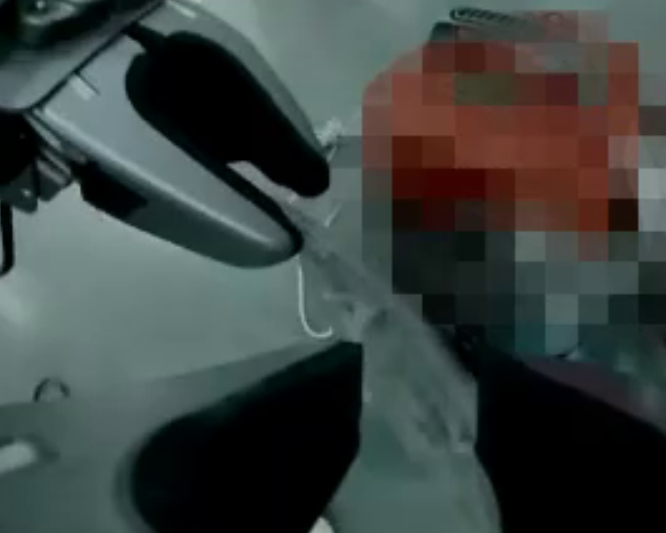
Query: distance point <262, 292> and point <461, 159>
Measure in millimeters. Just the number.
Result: 585
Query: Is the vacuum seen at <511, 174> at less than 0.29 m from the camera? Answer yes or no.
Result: yes
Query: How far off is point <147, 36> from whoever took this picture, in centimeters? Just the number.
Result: 13.7
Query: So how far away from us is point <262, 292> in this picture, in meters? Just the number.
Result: 0.724
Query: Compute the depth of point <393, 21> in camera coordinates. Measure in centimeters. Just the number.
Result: 116.4
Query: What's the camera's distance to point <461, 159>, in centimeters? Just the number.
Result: 18.1
